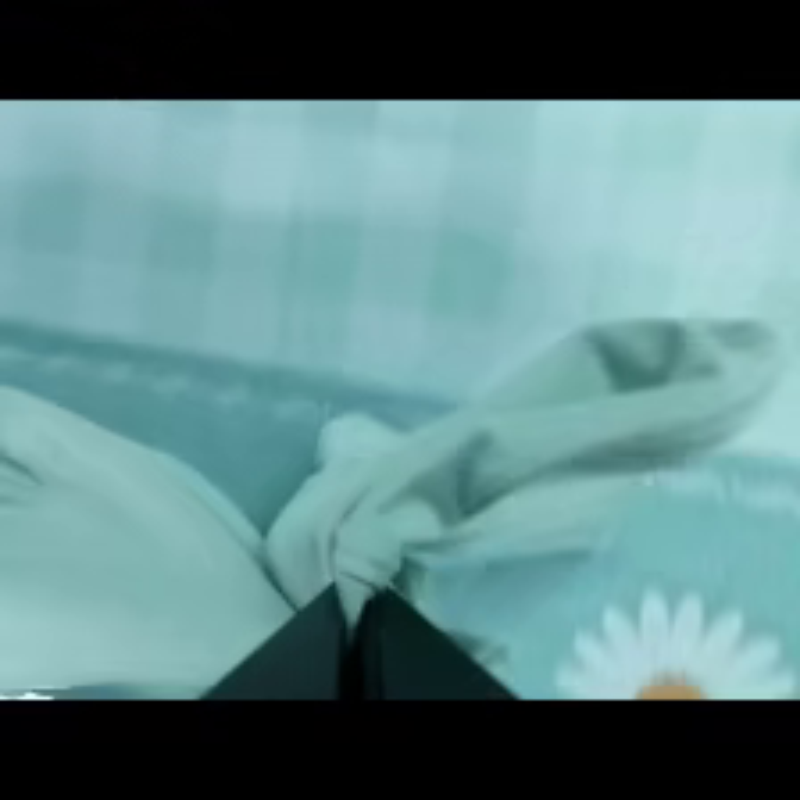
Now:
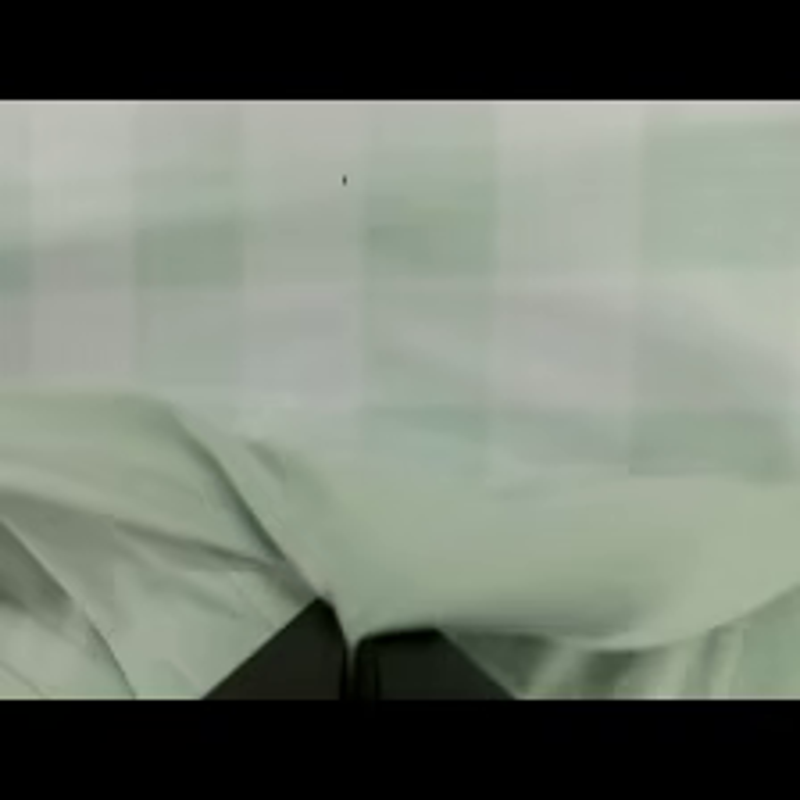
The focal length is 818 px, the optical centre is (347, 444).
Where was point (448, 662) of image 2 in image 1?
on the gripper
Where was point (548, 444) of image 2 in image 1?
out of view
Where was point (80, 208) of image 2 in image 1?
out of view
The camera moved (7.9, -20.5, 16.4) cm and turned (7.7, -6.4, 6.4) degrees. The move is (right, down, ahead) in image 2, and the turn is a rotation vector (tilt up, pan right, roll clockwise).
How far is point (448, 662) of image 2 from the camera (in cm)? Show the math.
In image 1: it moves with the camera, so can't triangulate
Depth by eye: about 14.4 cm
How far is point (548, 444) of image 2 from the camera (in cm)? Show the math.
In image 1: out of view, so can't triangulate
Depth by eye: about 24.0 cm
